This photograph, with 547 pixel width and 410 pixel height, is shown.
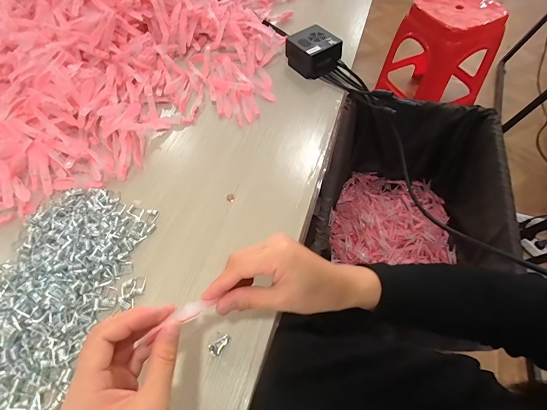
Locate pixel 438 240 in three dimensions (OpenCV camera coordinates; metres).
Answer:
(0.566, 0.123, 1.042)

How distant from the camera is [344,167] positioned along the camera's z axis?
0.904 m

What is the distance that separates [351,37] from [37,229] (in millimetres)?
691

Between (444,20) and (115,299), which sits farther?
(444,20)

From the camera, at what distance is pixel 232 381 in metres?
0.307

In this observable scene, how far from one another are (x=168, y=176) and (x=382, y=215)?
835 mm

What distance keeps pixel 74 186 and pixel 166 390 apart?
340 millimetres

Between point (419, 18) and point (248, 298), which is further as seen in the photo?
point (419, 18)

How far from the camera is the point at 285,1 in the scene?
0.695 m

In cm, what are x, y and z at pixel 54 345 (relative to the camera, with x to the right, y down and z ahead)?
(-22.6, 14.5, 31.5)

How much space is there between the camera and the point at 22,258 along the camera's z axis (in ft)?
1.239

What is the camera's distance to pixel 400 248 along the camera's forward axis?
1.026 m

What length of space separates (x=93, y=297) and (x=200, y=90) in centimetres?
37.3

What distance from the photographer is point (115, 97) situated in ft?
1.689

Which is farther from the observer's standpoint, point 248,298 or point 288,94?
point 288,94

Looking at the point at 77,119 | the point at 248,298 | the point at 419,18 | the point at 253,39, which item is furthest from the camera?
the point at 419,18

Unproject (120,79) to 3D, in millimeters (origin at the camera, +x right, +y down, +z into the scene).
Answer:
(-269, -220, 535)

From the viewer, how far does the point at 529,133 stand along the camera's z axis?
1317 mm

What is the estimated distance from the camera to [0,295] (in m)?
0.347

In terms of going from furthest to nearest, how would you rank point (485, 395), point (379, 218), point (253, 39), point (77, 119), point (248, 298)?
point (379, 218) → point (253, 39) → point (77, 119) → point (485, 395) → point (248, 298)

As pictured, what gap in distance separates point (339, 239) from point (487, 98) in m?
1.069

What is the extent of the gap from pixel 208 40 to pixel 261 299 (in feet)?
1.842

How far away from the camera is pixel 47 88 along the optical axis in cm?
48.4
